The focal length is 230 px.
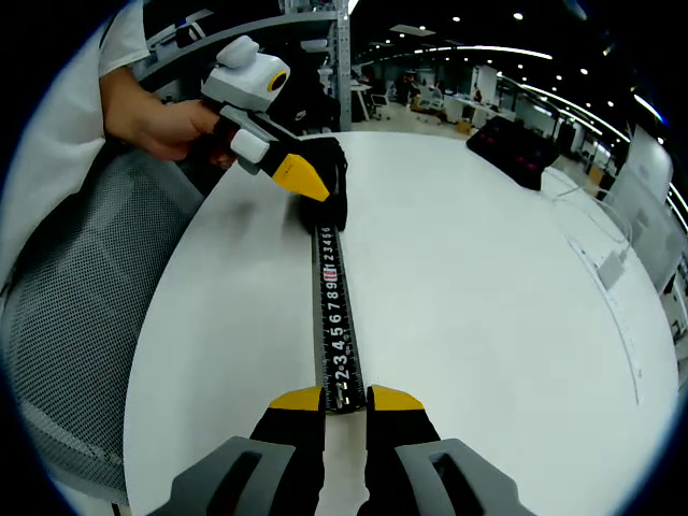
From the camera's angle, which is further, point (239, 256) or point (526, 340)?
point (239, 256)

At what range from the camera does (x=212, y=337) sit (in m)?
0.159

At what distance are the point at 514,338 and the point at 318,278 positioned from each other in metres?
0.170

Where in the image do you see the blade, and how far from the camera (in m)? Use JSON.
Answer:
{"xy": [333, 313], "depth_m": 0.154}

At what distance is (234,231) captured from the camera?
251 millimetres

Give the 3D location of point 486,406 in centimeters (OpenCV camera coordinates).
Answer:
(9.4, 9.0, 11.2)

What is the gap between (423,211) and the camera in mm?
263

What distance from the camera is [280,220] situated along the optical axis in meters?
0.261

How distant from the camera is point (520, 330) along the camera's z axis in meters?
0.148

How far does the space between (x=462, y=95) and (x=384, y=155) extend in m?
5.202

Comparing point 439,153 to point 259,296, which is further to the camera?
point 439,153

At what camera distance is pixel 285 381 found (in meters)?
0.138

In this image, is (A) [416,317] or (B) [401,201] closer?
(A) [416,317]

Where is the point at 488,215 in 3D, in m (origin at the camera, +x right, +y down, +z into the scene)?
(0.194, -0.078, 0.261)

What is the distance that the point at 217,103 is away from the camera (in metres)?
0.150

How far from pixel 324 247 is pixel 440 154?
38.7 cm

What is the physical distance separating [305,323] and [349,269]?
0.064 m

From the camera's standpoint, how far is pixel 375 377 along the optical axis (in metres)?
0.139
